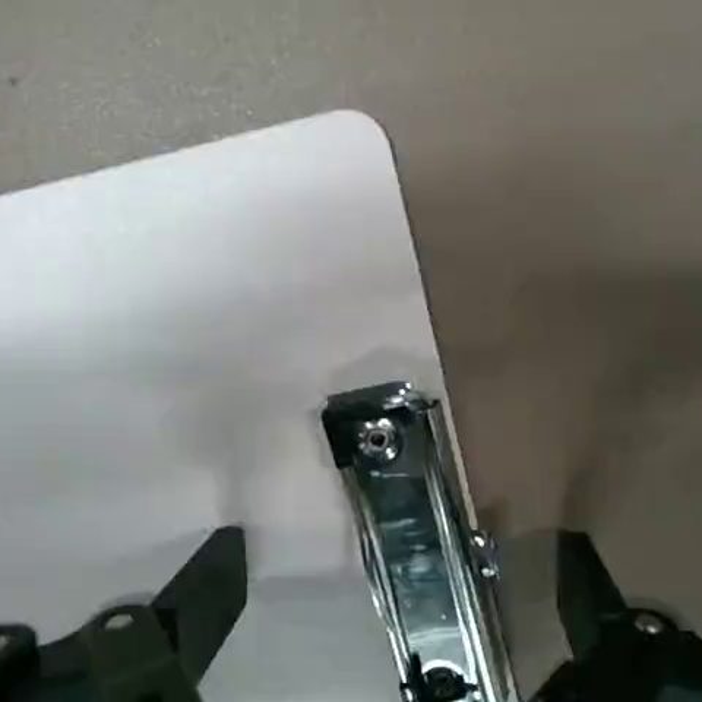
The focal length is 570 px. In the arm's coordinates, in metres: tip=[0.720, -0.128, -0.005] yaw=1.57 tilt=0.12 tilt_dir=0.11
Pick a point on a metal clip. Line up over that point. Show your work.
Metal clip: at (405, 543)
Where the gripper would land: (405, 543)
Error right in the image ~ 0.001 m
Error up in the image ~ 0.010 m
Image right, in the arm's axes = (cos(yaw), sin(yaw)) = (cos(1.57), sin(1.57)) = (0.001, 1.000)
Image up, in the arm's axes = (-sin(yaw), cos(yaw)) = (-1.000, 0.001)
Move = error right * image right + error up * image up = 0.001 * (0.001, 1.000) + 0.010 * (-1.000, 0.001) = (-0.010, 0.001) m
Goal = tip + move = (0.720, -0.128) + (-0.010, 0.001) = (0.710, -0.127) m
Distance to move = sqrt((-0.010)**2 + 0.001**2) = 0.010 m
Lined up to begin with (within 0.02 m)? 0.010 < 0.02, so yes
